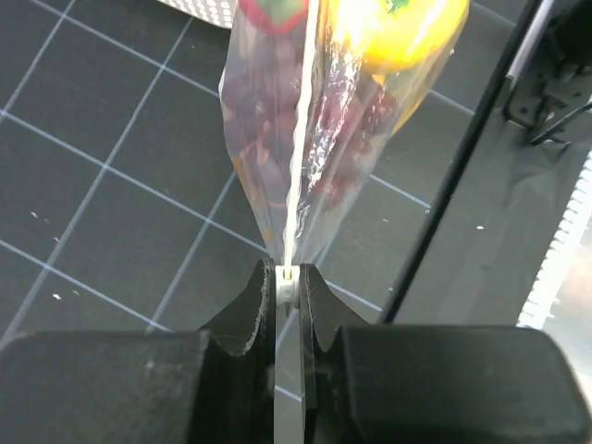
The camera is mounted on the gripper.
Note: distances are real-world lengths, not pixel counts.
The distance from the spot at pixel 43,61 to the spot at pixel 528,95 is 464 millimeters.
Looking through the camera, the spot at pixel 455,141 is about 350 millimeters away.
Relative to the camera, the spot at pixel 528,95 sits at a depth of 347 millimeters.
